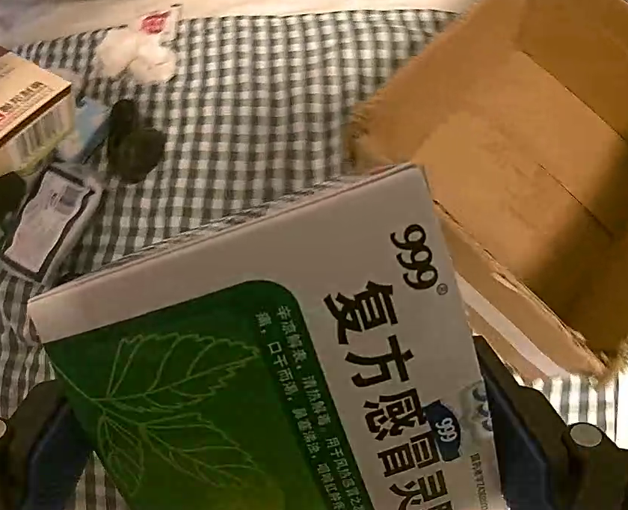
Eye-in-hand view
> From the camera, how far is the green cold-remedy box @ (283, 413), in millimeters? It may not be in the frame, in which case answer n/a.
Approx. 80 mm.
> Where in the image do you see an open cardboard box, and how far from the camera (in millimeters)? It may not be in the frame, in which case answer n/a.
(575, 158), 368 mm
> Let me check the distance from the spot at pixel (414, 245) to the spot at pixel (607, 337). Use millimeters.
Approx. 233 mm.
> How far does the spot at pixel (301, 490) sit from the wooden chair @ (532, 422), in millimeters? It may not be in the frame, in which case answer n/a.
n/a
